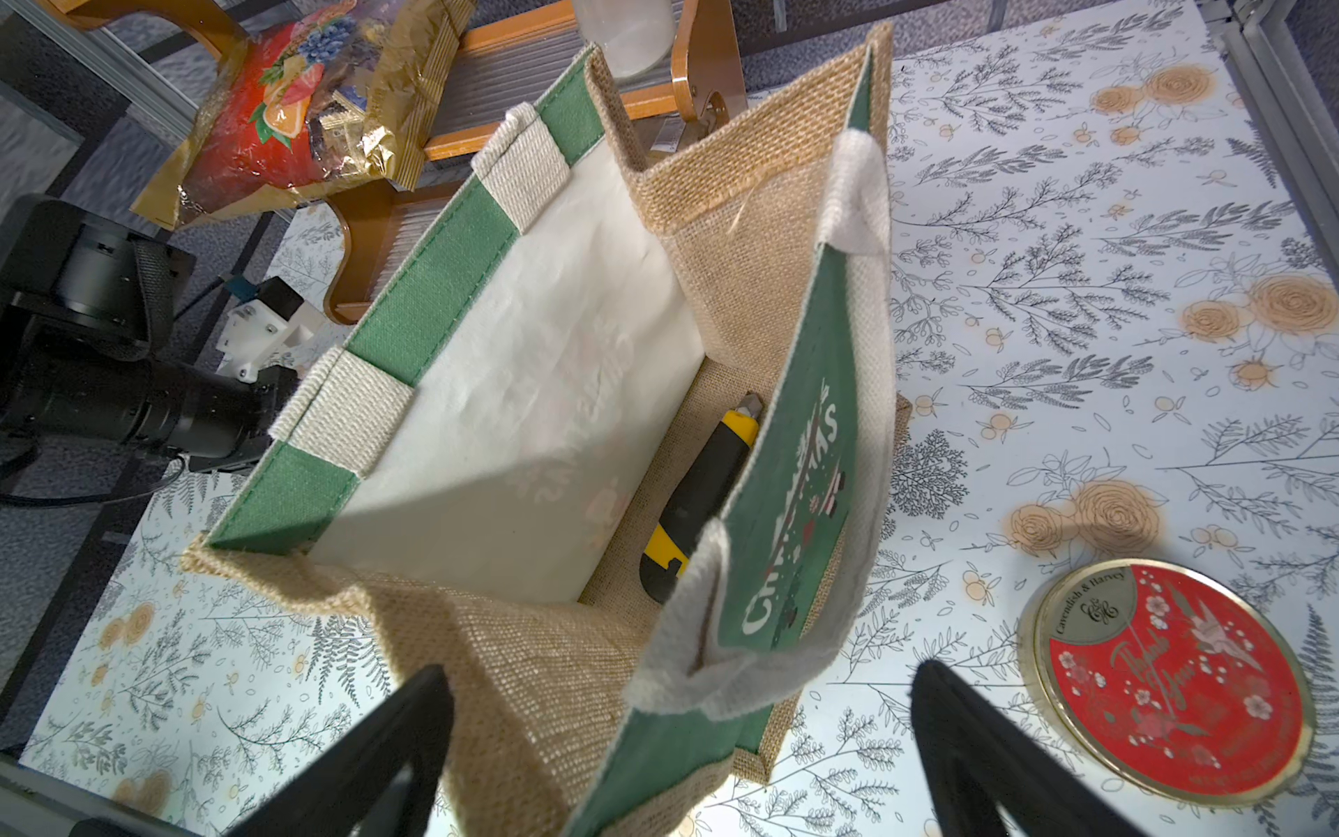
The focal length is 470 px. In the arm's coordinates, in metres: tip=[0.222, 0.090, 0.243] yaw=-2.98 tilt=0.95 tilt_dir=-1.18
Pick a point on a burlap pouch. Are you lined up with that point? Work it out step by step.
Burlap pouch: pixel (607, 669)
Where the gripper would land, going straight down: (678, 689)
Error right in the picture ~ -0.057 m
Error up in the picture ~ 0.002 m
Picture right, in the arm's axes = (cos(yaw), sin(yaw)) = (cos(-2.98), sin(-2.98)) = (-0.987, -0.161)
Picture up, in the arm's axes = (-sin(yaw), cos(yaw)) = (0.161, -0.987)
Move = error right * picture right + error up * picture up = -0.057 * (-0.987, -0.161) + 0.002 * (0.161, -0.987) = (0.057, 0.007) m
Goal = tip + move = (0.222, 0.090) + (0.057, 0.007) = (0.279, 0.097) m
Distance to move = sqrt(0.057**2 + 0.007**2) = 0.057 m
Lined up (within 0.02 m)? 0.057 >= 0.02, so no
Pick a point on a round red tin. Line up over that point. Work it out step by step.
Round red tin: pixel (1169, 678)
Where the gripper would land, going straight down: (678, 689)
Error right in the picture ~ 0.180 m
Error up in the picture ~ 0.001 m
Picture right, in the arm's axes = (cos(yaw), sin(yaw)) = (cos(-2.98), sin(-2.98)) = (-0.987, -0.161)
Picture up, in the arm's axes = (-sin(yaw), cos(yaw)) = (0.161, -0.987)
Move = error right * picture right + error up * picture up = 0.180 * (-0.987, -0.161) + 0.001 * (0.161, -0.987) = (-0.177, -0.030) m
Goal = tip + move = (0.222, 0.090) + (-0.177, -0.030) = (0.045, 0.060) m
Distance to move = sqrt((-0.177)**2 + (-0.030)**2) = 0.180 m
Already lined up (within 0.02 m)? 0.180 >= 0.02, so no
